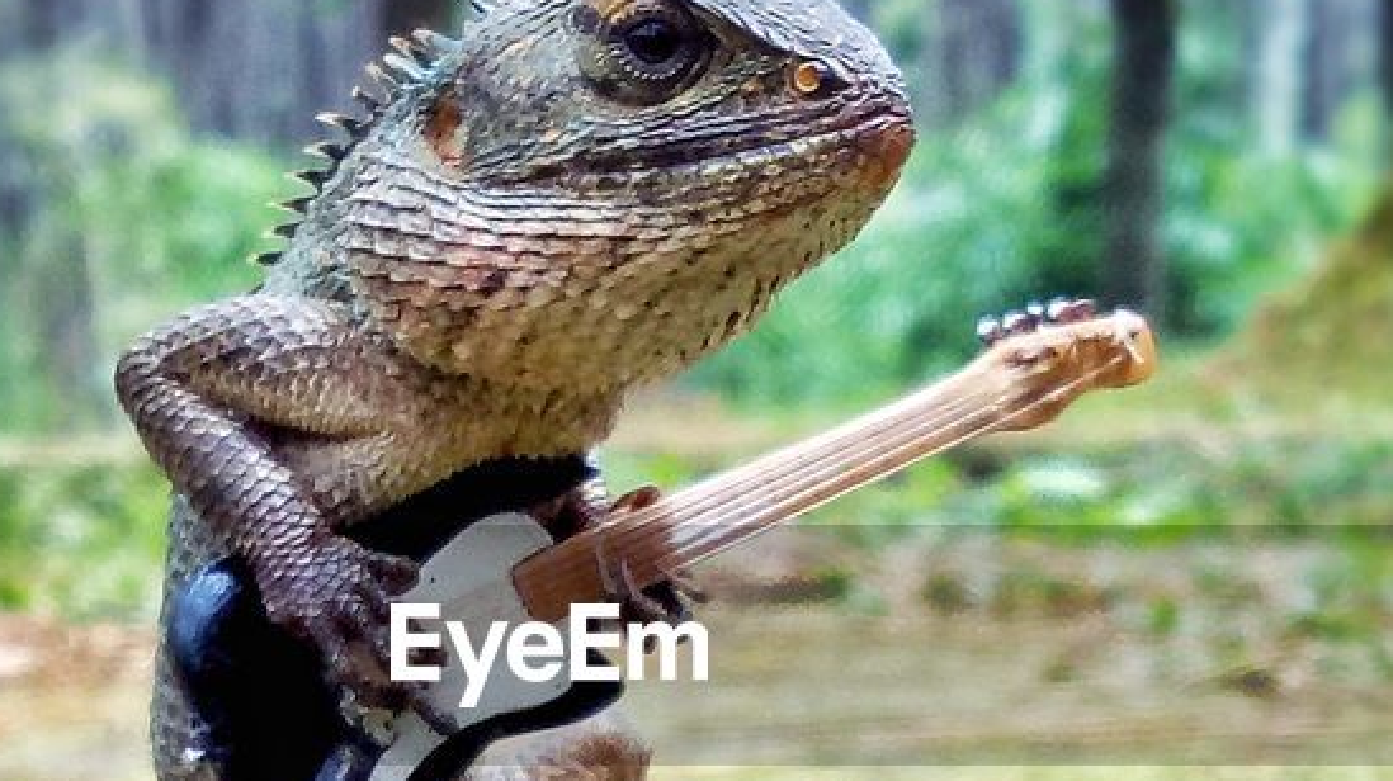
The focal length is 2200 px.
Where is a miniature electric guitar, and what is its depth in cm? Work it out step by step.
Position in the image: (536, 581)
Edges: (216, 756), (1132, 318)
Apparent size = √((1132 - 216)² + (756 - 318)²) = 1015 px
Physical size ≈ 6.8 cm
Distance = focal length · physical size / apparent size = 2200 · 6.8 / 1015 = 14.7 cm
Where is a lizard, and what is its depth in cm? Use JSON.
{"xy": [303, 432], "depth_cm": 14.6}
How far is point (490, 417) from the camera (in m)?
0.15
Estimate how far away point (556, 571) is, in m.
0.15
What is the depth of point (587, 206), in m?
0.14
